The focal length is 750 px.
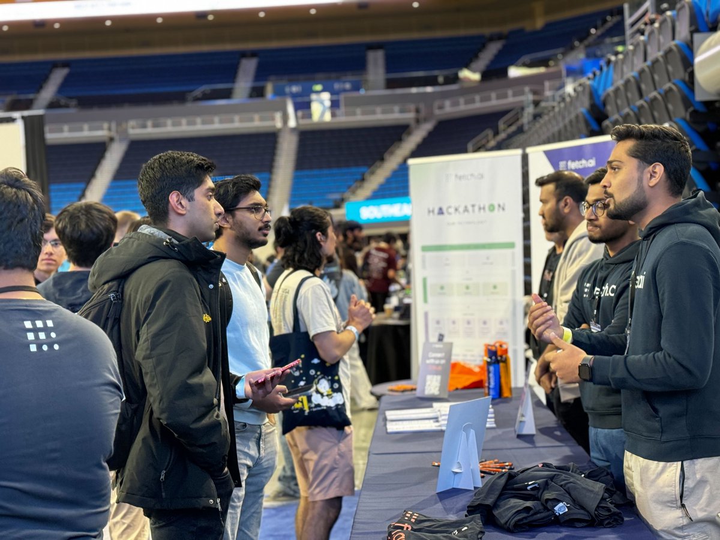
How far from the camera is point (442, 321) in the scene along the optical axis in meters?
4.54

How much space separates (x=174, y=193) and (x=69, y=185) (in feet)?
63.6

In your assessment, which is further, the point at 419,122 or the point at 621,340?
the point at 419,122

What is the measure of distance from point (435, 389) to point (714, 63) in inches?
84.7

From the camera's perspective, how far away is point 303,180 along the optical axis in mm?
20094

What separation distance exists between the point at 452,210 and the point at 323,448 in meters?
2.15

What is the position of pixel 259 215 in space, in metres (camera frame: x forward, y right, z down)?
(2.29, -0.31, -0.17)

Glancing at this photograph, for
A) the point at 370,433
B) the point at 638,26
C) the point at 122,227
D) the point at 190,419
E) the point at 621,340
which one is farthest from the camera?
the point at 638,26

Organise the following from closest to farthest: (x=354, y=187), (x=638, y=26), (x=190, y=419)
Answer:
(x=190, y=419)
(x=638, y=26)
(x=354, y=187)

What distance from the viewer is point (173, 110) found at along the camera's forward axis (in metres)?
21.3

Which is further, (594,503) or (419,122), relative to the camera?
(419,122)

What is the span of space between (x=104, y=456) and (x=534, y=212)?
151 inches

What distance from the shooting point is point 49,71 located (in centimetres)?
2373

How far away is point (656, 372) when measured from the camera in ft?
5.61

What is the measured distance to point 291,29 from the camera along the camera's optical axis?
23.6 meters

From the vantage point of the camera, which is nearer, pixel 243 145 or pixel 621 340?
pixel 621 340

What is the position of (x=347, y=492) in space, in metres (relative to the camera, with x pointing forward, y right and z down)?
(2.82, -0.05, 0.83)

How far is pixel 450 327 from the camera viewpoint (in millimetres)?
4512

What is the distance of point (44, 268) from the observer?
3.22m

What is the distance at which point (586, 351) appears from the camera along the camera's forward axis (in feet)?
7.27

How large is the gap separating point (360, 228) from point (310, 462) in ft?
15.7

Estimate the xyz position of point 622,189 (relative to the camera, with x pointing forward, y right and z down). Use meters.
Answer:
(1.93, 0.67, -0.21)

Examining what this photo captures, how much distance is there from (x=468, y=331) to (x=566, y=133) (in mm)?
4421
